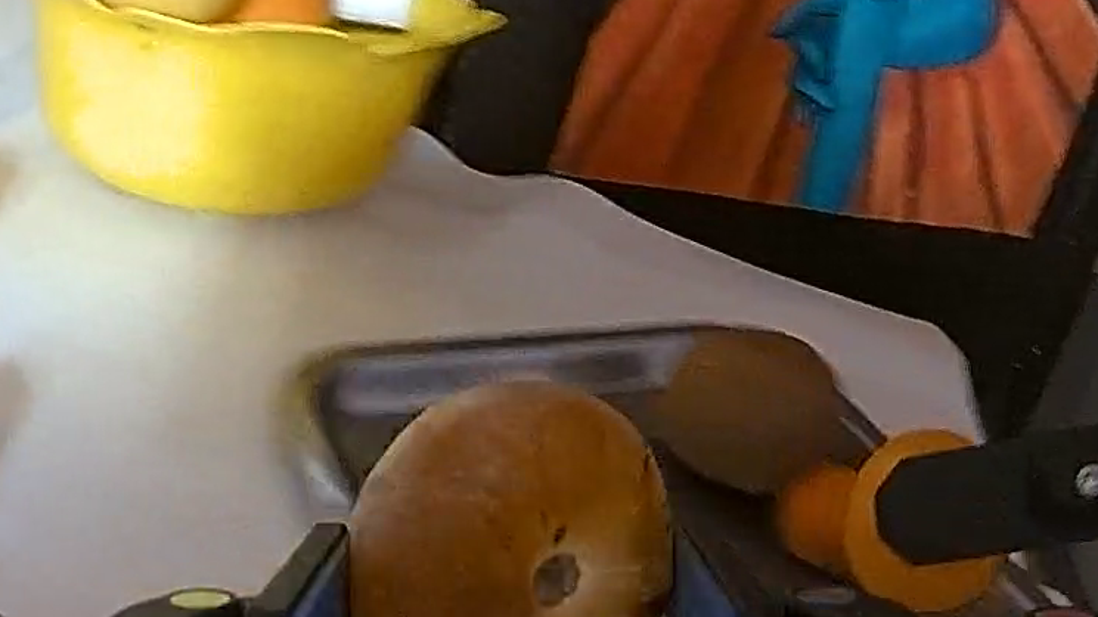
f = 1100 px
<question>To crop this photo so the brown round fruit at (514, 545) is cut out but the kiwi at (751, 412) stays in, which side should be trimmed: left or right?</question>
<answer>left</answer>
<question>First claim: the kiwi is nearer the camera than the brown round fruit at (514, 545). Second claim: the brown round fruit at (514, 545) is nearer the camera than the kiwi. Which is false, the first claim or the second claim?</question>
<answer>the first claim</answer>
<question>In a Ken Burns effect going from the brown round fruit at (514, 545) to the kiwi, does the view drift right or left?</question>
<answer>right</answer>
